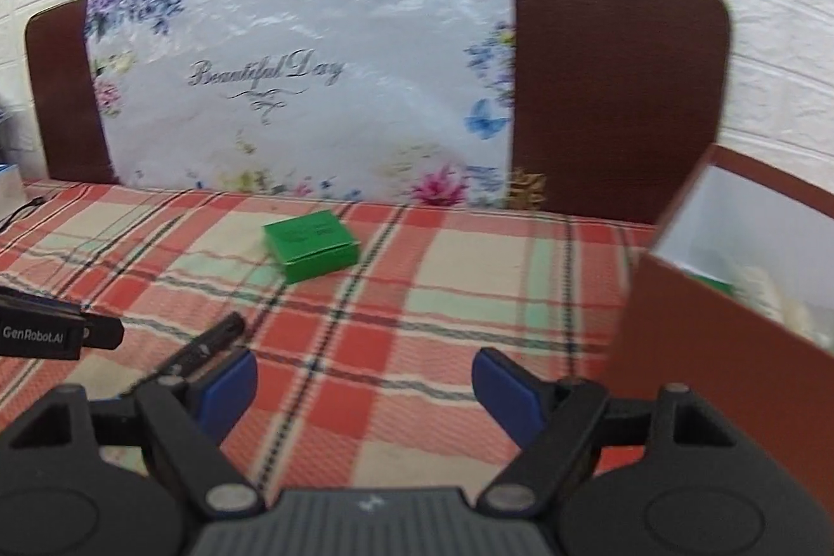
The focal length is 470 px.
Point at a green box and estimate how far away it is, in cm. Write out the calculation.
Pixel: (312, 245)
Opposite edges: (271, 255), (353, 235)
Span in the image = √((353 − 271)² + (255 − 235)²) = 84 px
Actual span ≈ 6.2 cm
Distance = focal length × actual span ÷ span in the image = 470 × 6.2 ÷ 84 = 34.7 cm
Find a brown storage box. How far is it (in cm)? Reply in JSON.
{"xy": [740, 363], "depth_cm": 14.4}
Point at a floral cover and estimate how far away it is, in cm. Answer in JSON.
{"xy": [296, 84], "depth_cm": 42.1}
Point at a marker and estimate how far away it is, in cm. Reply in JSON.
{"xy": [210, 344], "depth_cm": 27.1}
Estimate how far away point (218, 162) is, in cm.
48.9
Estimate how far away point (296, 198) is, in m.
0.46
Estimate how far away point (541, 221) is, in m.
0.39
